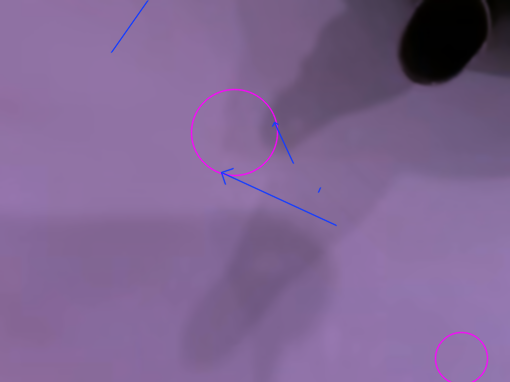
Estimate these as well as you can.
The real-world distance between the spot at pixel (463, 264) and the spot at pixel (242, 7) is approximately 9.0 centimetres.
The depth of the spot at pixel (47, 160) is 22.3 centimetres.
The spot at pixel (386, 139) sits 22.2 centimetres from the camera.
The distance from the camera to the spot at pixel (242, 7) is 23.4 centimetres.
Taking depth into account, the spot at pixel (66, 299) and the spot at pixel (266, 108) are 6.9 centimetres apart.
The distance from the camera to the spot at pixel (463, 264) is 21.2 centimetres.
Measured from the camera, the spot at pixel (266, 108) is 22.5 centimetres away.
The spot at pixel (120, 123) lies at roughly 22.5 centimetres from the camera.
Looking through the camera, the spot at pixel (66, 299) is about 21.2 centimetres away.
